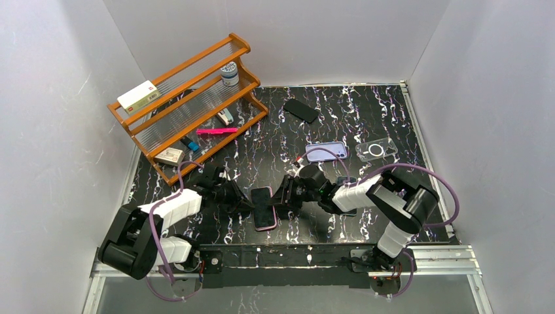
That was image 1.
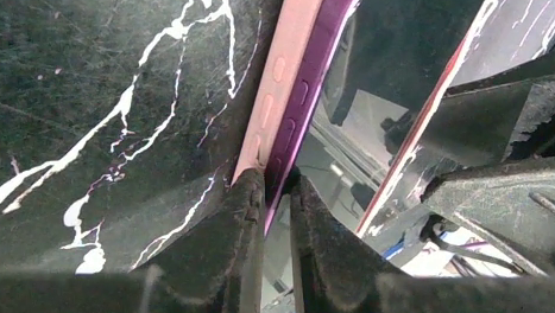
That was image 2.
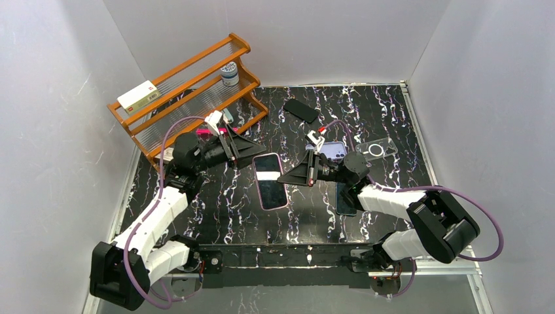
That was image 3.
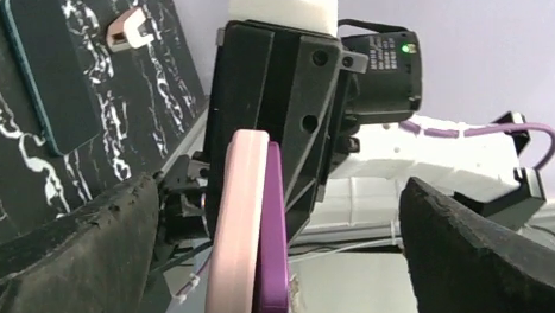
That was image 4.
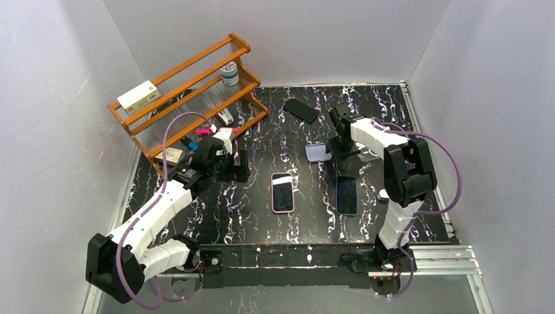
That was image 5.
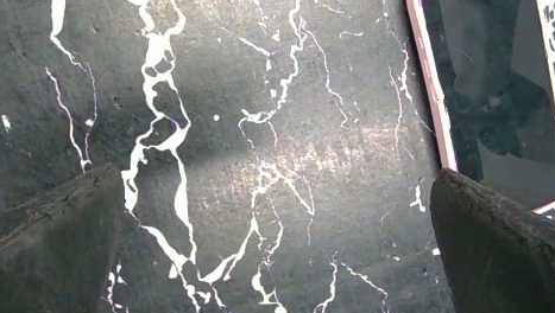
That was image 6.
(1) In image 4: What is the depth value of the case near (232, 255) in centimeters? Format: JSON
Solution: {"value_cm": 13.6}
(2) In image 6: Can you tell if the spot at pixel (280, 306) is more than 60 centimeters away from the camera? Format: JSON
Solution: {"value": false}
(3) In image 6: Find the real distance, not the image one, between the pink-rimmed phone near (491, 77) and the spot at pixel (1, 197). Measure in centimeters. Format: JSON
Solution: {"value_cm": 25.8}
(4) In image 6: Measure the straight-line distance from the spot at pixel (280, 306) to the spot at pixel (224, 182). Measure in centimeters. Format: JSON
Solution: {"value_cm": 7.7}
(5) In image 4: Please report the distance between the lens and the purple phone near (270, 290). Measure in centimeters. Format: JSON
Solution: {"value_cm": 13.5}
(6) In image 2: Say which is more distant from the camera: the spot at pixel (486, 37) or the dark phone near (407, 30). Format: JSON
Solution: {"value": "spot at pixel (486, 37)"}
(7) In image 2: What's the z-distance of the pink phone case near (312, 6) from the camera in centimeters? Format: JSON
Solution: {"value_cm": 11.2}
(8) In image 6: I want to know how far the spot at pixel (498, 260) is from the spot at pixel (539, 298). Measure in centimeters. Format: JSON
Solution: {"value_cm": 1.6}
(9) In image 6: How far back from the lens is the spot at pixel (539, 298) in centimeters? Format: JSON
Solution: {"value_cm": 8.9}
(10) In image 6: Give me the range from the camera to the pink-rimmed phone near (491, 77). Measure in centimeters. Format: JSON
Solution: {"value_cm": 27.8}
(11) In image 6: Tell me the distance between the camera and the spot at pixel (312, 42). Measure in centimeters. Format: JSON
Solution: {"value_cm": 26.5}
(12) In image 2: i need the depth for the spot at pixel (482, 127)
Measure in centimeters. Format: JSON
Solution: {"value_cm": 20.4}
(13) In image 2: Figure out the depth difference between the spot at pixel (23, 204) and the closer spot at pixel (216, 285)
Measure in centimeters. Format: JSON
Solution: {"value_cm": 4.0}
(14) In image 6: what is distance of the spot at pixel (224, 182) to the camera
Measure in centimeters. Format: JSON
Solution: {"value_cm": 26.9}
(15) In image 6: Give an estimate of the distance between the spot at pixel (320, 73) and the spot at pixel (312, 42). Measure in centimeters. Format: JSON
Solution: {"value_cm": 1.7}
